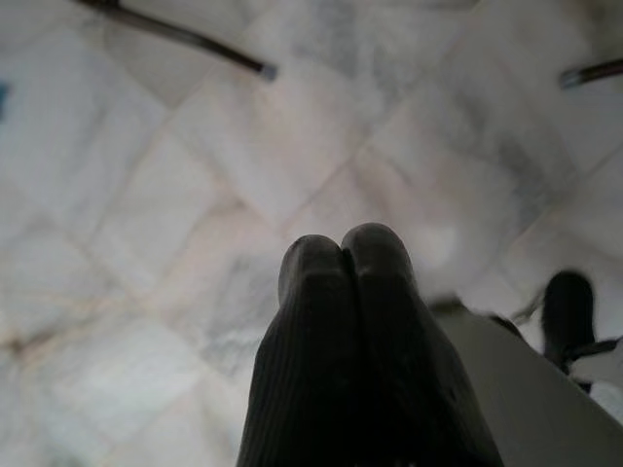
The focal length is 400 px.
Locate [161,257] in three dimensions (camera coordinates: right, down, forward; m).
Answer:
(-0.262, 0.040, 0.682)

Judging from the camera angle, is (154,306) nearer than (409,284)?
No

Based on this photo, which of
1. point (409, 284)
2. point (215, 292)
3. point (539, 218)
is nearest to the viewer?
point (409, 284)

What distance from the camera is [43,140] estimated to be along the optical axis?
2.442ft

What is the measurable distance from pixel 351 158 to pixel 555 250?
0.344 metres

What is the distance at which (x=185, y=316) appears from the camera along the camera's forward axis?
0.683m

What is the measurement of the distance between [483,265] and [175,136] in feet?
1.779

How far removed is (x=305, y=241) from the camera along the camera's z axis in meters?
0.102

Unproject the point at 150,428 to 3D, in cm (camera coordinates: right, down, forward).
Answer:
(-28.9, 34.4, 70.2)

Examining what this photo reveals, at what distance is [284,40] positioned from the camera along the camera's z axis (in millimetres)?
638

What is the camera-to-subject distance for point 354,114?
63.1 centimetres

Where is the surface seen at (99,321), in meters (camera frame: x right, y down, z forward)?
(-0.380, 0.155, 0.705)

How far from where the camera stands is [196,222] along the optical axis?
0.671m

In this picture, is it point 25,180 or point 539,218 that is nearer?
point 539,218

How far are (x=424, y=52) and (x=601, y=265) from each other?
0.424 meters

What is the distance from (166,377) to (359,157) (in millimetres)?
500

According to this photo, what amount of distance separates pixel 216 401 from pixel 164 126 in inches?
18.74

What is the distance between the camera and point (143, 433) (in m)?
0.705

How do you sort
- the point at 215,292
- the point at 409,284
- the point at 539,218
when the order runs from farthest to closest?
the point at 215,292, the point at 539,218, the point at 409,284

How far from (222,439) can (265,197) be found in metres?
0.423

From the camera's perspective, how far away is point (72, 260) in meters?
0.709

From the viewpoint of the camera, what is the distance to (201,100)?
65.9 centimetres
